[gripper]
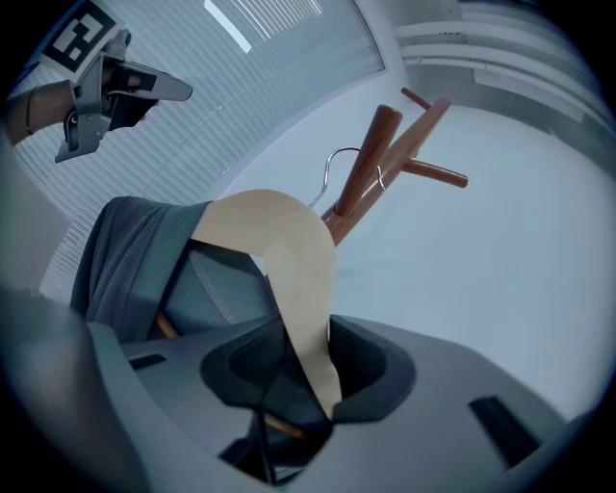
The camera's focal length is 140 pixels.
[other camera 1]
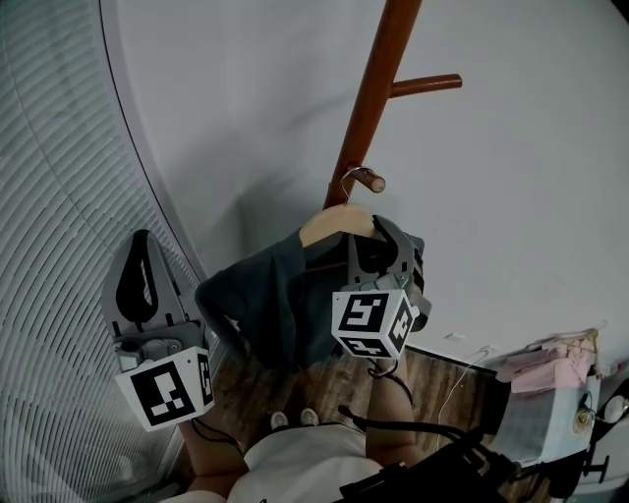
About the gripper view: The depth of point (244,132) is 32.9 centimeters.
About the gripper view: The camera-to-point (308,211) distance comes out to 11.4 centimeters.
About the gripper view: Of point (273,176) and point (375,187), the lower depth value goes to point (375,187).
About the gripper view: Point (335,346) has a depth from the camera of 9.4 centimeters.
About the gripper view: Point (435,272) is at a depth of 28.3 centimeters.
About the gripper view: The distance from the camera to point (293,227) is 11.0 centimeters.
